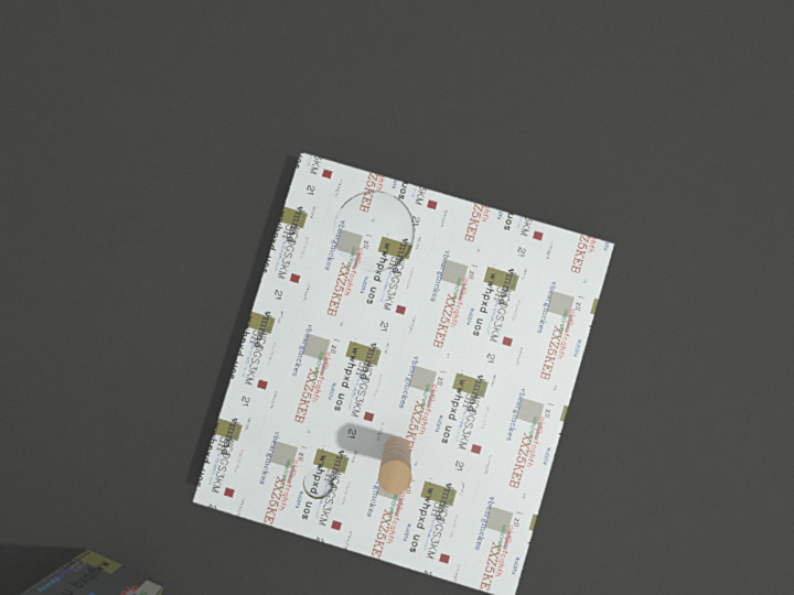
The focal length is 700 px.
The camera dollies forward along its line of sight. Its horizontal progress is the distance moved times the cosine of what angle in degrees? 87
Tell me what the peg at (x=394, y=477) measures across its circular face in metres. 0.013
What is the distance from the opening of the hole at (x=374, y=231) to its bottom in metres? 0.004
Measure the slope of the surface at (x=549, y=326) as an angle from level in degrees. 0
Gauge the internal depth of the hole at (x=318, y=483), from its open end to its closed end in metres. 0.005
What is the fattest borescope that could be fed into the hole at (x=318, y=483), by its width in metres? 0.015
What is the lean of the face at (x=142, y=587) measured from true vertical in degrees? 0
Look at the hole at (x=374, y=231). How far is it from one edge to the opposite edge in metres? 0.040
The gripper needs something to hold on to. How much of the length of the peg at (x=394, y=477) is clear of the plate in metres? 0.066
